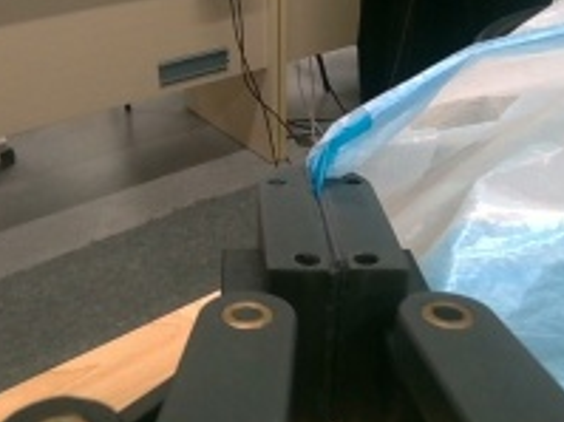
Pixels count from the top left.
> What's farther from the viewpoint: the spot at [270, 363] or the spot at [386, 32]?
the spot at [386, 32]
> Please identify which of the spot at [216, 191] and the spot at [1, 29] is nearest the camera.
the spot at [1, 29]
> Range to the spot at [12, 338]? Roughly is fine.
1.3 metres
